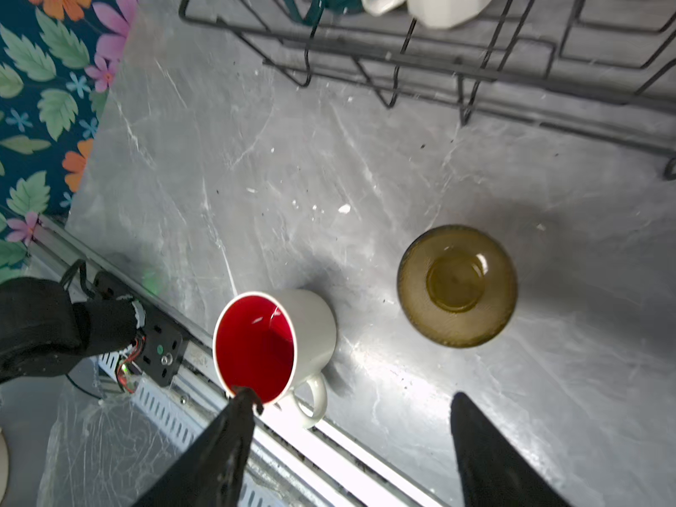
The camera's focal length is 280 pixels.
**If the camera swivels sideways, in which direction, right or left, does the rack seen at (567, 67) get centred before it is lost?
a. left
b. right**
b.

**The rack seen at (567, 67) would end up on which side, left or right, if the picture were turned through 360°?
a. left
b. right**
b.

